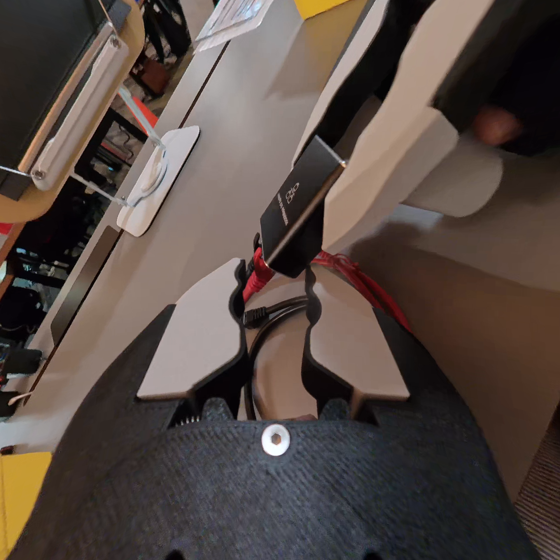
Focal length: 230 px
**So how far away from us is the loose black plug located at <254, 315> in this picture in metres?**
0.203

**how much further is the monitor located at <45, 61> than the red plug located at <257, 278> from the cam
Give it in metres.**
0.134

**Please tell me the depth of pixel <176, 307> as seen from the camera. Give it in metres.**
0.092

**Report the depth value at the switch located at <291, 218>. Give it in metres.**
0.109

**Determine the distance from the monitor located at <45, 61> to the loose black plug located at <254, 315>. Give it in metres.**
0.391

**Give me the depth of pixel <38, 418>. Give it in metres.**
0.391

